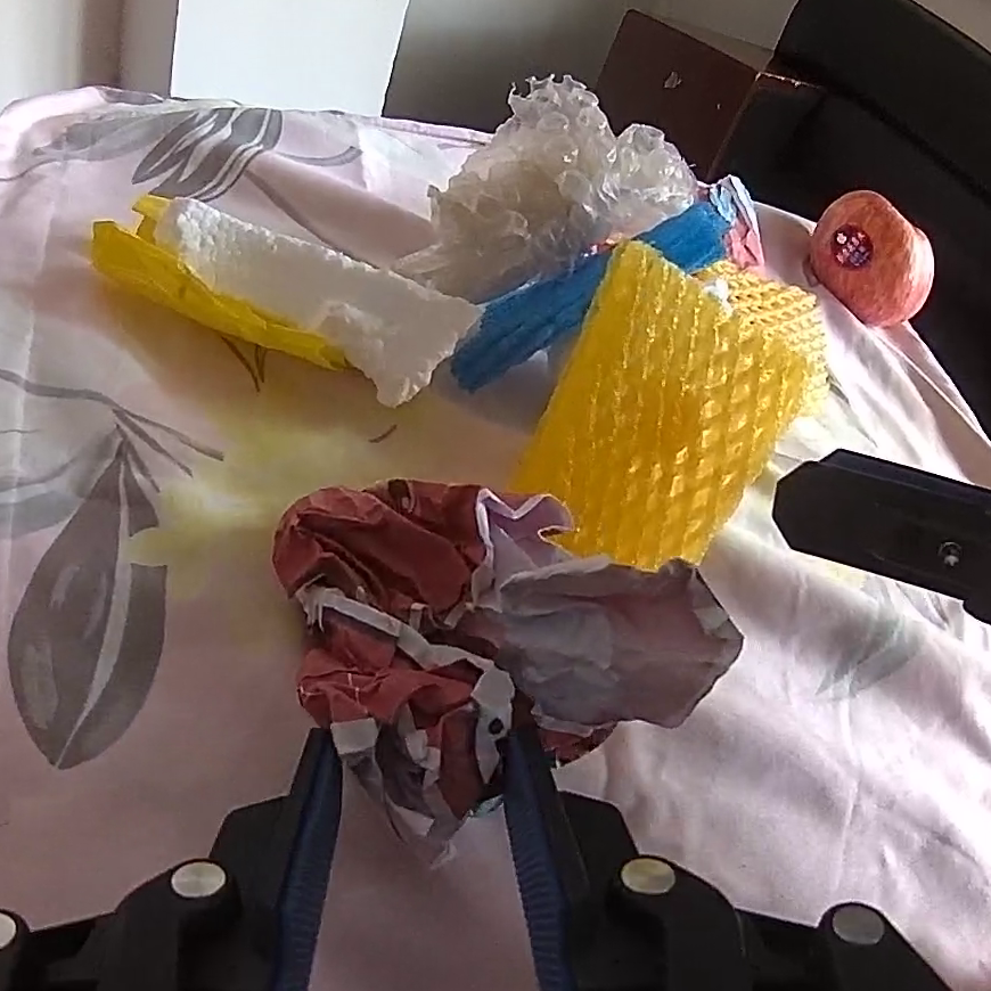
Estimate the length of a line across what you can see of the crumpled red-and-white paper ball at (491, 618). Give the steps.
True span ≈ 6.3 cm
Edge pixels: (413, 480), (572, 760)
Span in the image = √((572 - 413)² + (760 - 480)²) = 322 px
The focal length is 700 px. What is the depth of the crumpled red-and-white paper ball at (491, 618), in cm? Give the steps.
Distance from the camera = focal length · true span / span in the image = 700 · 6.3 / 322 = 13.7 cm
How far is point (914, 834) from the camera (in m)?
0.16
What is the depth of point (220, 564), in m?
0.16
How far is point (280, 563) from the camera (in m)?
0.14
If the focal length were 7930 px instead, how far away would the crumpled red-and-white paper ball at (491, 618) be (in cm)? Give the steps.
Distance from the camera = focal length · true span / span in the image = 7930 · 6.3 / 322 = 155.2 cm
